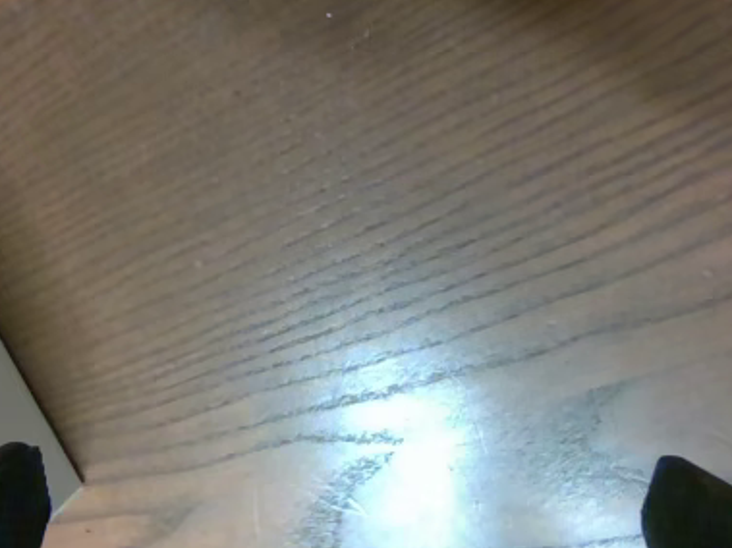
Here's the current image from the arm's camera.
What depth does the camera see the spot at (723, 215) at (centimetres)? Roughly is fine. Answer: Estimated at 18 centimetres.
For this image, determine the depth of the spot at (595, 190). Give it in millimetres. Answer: It's roughly 179 millimetres from the lens.
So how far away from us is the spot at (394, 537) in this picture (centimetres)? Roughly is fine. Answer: It's about 22 centimetres away.
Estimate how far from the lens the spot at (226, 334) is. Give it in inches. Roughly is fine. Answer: I'd estimate 8 inches.
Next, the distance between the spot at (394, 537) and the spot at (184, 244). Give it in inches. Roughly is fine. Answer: Approximately 5 inches.
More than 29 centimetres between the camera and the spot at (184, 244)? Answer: nope
